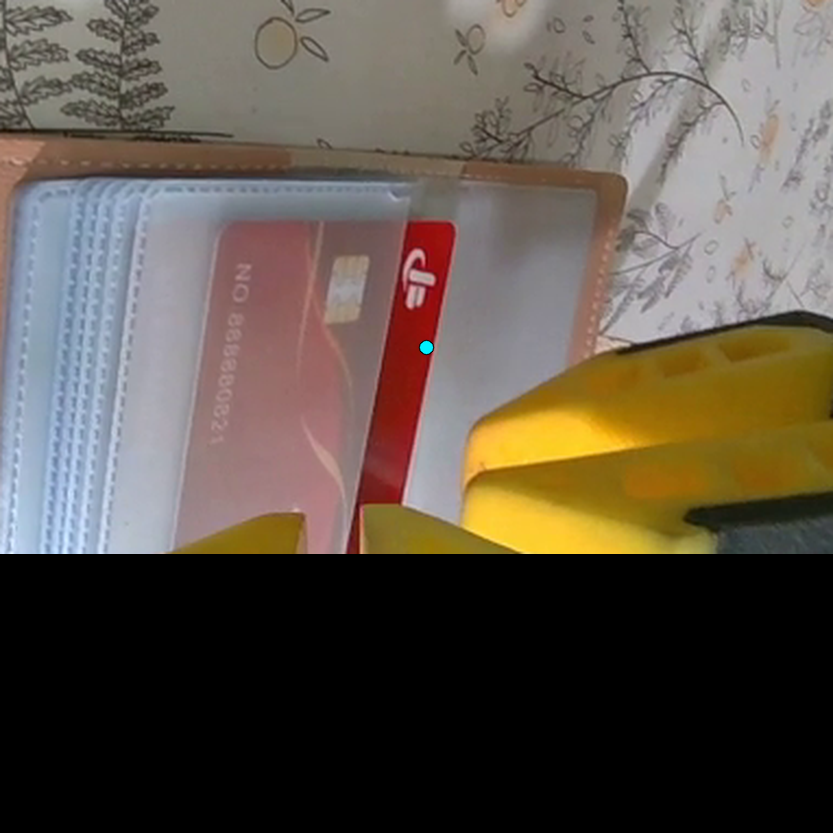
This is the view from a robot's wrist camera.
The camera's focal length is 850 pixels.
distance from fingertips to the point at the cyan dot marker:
6.9 cm.
